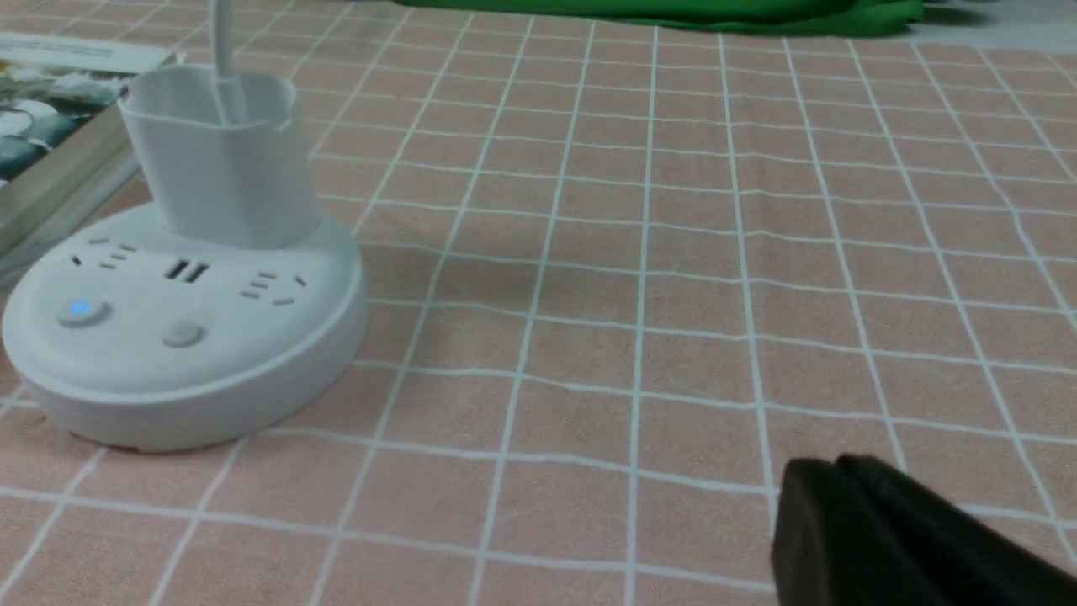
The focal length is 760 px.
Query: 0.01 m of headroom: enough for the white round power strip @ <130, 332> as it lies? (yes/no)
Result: no
